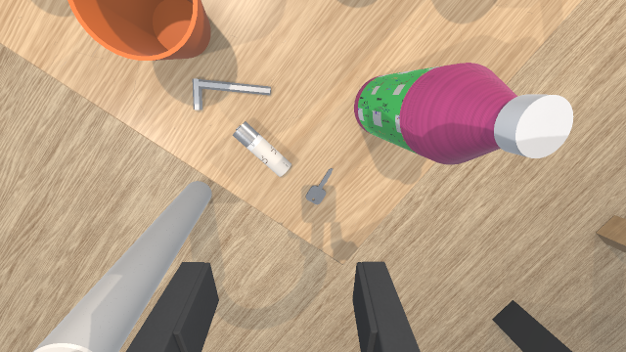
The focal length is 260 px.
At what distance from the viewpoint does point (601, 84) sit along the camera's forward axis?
1.036m

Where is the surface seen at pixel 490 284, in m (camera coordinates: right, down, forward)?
(0.855, 0.520, 1.275)

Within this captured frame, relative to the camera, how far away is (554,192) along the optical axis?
1162mm

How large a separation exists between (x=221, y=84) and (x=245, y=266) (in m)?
0.925

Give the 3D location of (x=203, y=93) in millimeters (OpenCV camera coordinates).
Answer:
(-117, -88, 283)

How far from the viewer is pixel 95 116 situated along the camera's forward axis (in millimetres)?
827

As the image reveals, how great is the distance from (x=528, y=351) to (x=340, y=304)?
0.846 m

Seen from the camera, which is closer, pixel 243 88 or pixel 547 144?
pixel 547 144

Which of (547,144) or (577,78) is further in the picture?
(577,78)

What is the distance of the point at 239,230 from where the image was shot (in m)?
1.009

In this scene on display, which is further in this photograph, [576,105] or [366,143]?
[576,105]

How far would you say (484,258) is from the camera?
4.007ft

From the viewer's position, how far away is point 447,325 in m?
1.318

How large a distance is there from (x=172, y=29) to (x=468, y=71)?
10.37 inches

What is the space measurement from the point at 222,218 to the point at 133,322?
57.0cm

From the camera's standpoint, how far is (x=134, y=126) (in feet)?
0.930

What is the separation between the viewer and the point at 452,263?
1.204m
